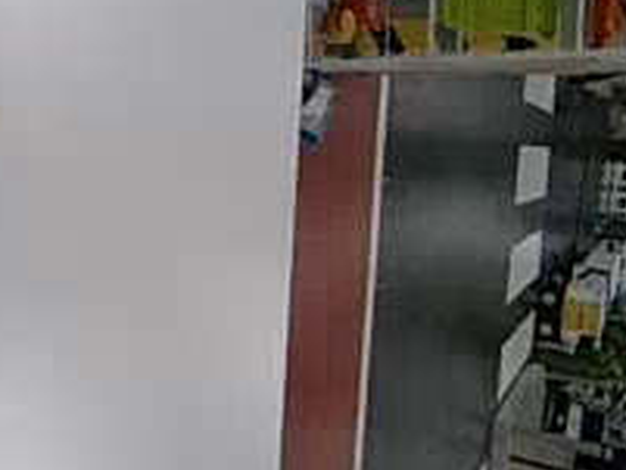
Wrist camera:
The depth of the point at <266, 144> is 0.541 m.
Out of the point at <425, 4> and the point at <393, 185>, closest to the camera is the point at <425, 4>.
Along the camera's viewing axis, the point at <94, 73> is 0.362 m out.
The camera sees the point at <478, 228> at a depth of 5.355 m.
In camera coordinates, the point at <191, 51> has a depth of 0.440 m.
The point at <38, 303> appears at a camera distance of 0.346 m.
